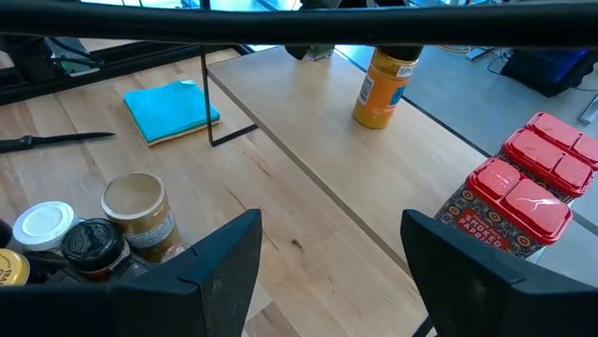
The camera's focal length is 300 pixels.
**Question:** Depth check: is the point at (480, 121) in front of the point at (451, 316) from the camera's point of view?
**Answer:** no

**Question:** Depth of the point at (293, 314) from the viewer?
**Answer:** 35.5 centimeters

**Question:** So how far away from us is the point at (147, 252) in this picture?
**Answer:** 32.9 centimeters

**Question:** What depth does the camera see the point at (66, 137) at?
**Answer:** 46.5 centimeters

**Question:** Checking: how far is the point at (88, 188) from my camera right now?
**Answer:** 42.0 centimeters

